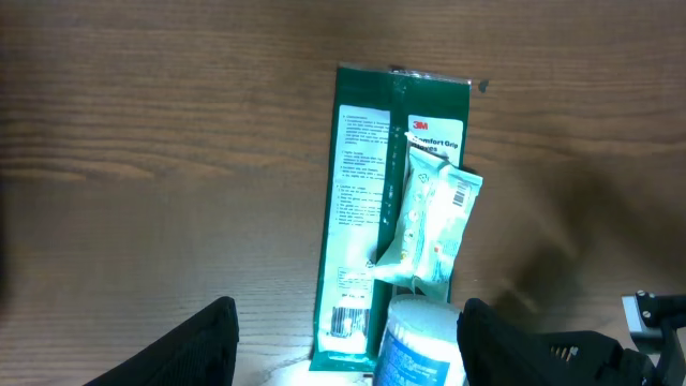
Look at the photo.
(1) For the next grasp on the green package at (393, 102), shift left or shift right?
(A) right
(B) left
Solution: (A)
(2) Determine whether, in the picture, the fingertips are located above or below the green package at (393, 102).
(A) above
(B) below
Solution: (B)
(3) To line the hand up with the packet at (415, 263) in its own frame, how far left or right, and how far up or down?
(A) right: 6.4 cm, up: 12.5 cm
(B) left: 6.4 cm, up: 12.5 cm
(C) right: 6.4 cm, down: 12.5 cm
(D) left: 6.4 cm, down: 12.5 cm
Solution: (C)
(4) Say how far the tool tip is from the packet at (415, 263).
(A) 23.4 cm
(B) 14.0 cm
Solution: (A)
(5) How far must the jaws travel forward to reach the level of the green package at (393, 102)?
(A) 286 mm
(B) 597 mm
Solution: (A)
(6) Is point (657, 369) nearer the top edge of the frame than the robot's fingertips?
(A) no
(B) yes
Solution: (A)
